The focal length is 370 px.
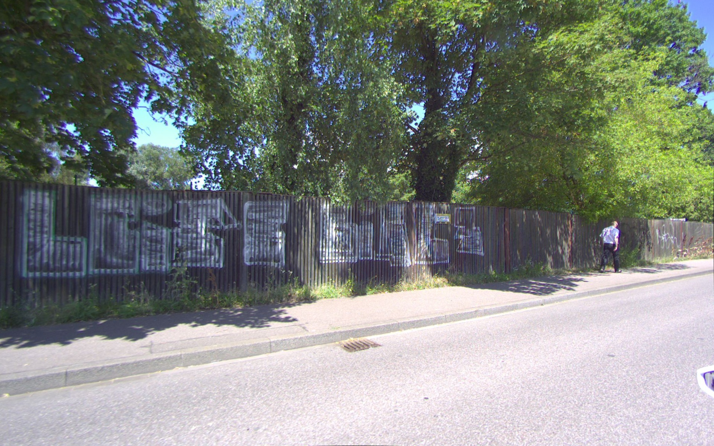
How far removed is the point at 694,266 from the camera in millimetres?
14481

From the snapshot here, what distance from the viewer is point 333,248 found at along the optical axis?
8.01m

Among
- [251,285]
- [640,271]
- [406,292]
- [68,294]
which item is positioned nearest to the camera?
[68,294]

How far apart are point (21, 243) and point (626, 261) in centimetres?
1856

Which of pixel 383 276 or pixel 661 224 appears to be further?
pixel 661 224

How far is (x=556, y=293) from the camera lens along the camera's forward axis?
8219mm

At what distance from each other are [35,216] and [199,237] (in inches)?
91.0

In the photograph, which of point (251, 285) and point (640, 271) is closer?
point (251, 285)

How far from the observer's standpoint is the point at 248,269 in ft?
23.4

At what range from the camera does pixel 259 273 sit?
725 cm

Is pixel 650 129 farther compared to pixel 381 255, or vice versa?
pixel 650 129

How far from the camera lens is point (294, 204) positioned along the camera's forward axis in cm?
755

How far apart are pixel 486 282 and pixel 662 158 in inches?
304

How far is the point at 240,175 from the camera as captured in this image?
8.19m

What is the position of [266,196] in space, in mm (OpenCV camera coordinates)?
(-1845, -548, 7263)

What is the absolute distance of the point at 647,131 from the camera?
14197 mm

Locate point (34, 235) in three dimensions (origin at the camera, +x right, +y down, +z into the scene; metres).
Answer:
(-4.93, 0.14, 5.56)

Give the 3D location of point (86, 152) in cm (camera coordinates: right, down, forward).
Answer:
(-483, -123, 645)

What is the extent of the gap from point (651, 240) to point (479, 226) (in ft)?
44.1

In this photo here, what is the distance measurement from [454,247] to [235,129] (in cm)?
619

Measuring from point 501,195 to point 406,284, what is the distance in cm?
1148

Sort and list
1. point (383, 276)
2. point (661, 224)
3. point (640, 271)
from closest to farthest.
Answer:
1. point (383, 276)
2. point (640, 271)
3. point (661, 224)

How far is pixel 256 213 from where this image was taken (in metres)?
7.20
